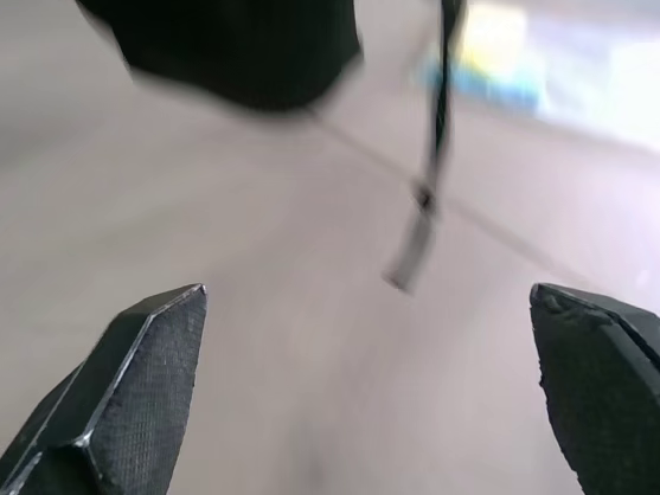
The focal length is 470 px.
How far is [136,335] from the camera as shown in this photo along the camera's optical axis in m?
0.069

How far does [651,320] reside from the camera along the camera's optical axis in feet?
0.241

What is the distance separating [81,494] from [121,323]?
0.083 feet

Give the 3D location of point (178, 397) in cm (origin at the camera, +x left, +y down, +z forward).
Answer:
(2.7, 2.6, 8.1)

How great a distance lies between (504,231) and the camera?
0.246 meters

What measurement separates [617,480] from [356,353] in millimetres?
114

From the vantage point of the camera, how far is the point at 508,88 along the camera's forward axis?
35.9 centimetres

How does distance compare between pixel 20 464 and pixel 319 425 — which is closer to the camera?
pixel 20 464

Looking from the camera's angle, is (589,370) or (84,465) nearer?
(84,465)

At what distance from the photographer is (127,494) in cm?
6.2

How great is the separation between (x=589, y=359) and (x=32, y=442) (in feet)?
0.269

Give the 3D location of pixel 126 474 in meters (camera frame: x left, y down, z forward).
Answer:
(0.028, 0.031, 0.062)

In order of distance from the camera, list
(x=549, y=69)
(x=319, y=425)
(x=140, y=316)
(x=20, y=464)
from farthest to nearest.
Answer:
(x=549, y=69) > (x=319, y=425) > (x=140, y=316) > (x=20, y=464)

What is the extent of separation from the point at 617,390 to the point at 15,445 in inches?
3.26

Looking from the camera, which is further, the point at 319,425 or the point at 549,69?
the point at 549,69

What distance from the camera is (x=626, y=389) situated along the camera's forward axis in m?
0.068

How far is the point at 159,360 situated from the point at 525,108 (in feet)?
1.117

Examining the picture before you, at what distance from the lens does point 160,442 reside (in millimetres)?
72

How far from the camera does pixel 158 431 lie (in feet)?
0.234

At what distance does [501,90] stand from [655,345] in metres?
0.326

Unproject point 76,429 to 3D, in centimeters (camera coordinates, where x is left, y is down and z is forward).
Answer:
(3.1, 2.2, 5.6)

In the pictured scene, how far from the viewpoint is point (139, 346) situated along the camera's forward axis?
6.8 cm

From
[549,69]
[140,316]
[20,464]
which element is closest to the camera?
[20,464]
